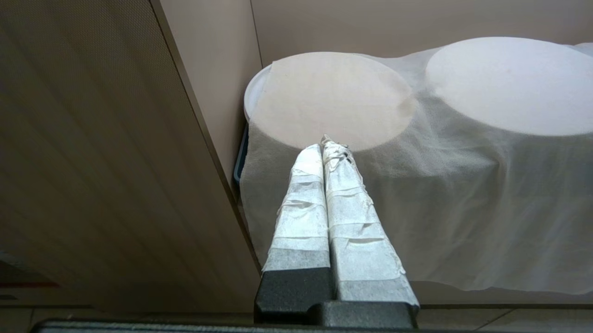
Query: Looking at this photo, what's the depth of the spot at pixel (67, 86)? No need to be exact.
Result: Close to 26 cm.
Query: distance the spot at pixel (479, 229) and the spot at pixel (67, 86)
No need to be exact.
Result: Roughly 50 cm.
Query: Would the spot at pixel (20, 25) be farther from the viewpoint than the spot at pixel (479, 229)?
Result: No.
Query: Would you say the spot at pixel (143, 43) is behind the spot at pixel (119, 108), depth-wise, from the camera's view?
Result: No.
Query: Which is further off, the spot at pixel (509, 151) or the spot at pixel (277, 25)?
Result: My answer is the spot at pixel (277, 25).
